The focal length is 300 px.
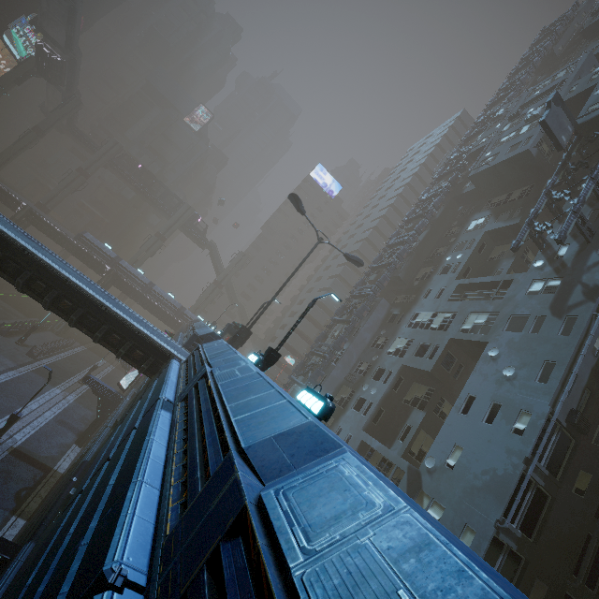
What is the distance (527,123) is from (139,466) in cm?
3991

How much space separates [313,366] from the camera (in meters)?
30.2

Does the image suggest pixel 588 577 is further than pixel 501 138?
No

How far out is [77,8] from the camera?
132 ft

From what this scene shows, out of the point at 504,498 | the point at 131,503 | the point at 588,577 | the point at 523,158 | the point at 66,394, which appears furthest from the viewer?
the point at 66,394

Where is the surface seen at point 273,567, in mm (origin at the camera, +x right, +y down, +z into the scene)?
(-171, 1781, 1989)

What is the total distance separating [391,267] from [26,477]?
3404cm

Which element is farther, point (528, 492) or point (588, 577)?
point (588, 577)

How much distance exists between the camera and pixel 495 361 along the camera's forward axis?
17844 millimetres

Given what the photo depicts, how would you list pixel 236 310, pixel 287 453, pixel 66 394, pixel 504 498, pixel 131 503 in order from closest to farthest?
pixel 287 453 → pixel 131 503 → pixel 504 498 → pixel 66 394 → pixel 236 310

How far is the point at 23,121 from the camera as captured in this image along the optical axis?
236 feet

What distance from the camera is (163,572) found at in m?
2.87

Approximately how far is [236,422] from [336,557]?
268 cm

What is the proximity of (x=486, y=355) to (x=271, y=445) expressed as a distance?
760 inches

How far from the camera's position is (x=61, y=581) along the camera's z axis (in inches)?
143

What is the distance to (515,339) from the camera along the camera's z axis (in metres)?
17.9

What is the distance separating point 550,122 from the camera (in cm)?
2116

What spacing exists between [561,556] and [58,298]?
27573mm

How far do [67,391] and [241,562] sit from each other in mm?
38669

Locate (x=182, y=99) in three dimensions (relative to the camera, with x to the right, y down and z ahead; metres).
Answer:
(-29.51, -50.21, 75.25)

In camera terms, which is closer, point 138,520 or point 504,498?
point 138,520

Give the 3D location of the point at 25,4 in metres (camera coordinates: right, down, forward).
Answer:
(-42.82, -46.19, 46.84)

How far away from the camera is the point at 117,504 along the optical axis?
406cm
